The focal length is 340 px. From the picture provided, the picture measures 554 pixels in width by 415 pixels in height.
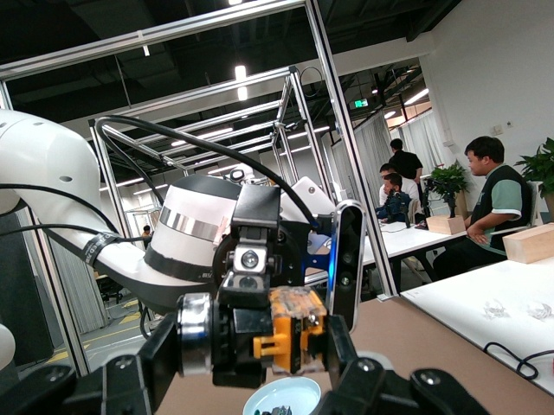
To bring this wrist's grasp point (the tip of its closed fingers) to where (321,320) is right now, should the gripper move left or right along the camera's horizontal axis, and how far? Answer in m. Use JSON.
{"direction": "right", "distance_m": 0.029}

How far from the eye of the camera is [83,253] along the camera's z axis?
39.3 centimetres

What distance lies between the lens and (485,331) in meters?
0.853

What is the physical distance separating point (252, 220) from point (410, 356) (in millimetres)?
830

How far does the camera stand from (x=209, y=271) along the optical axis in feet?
1.124

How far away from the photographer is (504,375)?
0.678m

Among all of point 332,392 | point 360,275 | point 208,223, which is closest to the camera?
point 332,392

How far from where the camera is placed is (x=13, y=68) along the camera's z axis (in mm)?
1138

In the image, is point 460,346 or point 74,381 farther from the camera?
point 460,346

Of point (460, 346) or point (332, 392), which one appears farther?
point (460, 346)

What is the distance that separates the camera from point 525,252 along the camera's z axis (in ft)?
3.975

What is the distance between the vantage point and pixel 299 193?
329mm

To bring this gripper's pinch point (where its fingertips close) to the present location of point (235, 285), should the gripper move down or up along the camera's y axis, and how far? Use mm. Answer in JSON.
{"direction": "up", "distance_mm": 23}

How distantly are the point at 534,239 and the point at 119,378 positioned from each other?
4.868ft

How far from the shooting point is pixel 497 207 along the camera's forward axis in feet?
7.433

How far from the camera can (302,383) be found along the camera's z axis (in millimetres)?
816

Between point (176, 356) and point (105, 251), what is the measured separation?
0.287 meters

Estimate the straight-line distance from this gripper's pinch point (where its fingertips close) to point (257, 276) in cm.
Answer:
2.6

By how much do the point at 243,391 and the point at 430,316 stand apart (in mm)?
592

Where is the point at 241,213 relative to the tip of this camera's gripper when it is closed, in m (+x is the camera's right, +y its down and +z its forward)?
(-0.009, -0.057, 0.014)

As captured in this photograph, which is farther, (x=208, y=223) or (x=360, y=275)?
(x=208, y=223)

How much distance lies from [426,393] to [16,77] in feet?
4.973

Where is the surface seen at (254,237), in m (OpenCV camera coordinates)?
(-0.013, 0.015, 0.175)

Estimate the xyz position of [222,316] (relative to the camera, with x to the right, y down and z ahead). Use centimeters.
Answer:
(-2.5, 4.7, 14.7)

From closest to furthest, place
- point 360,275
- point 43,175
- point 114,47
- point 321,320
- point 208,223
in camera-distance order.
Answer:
point 321,320
point 360,275
point 208,223
point 43,175
point 114,47

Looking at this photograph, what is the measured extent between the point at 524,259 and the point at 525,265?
0.032 meters

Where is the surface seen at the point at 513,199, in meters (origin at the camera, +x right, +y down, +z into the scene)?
(1.574, -0.065, 2.227)
